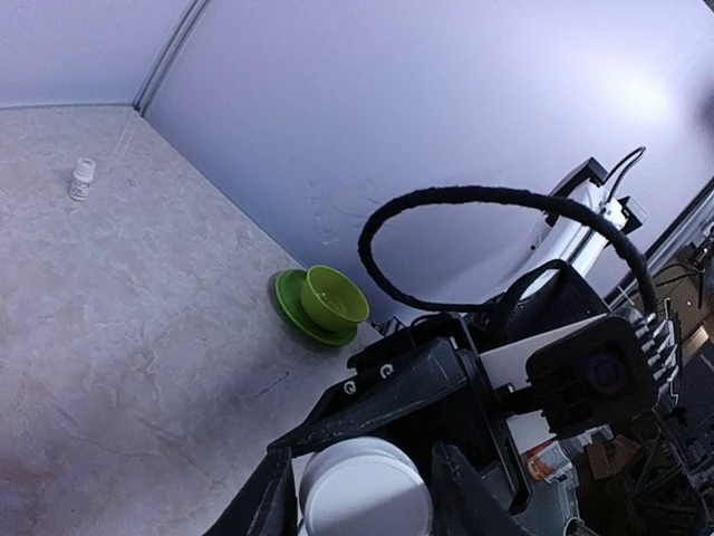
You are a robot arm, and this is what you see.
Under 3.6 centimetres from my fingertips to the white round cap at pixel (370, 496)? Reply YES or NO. YES.
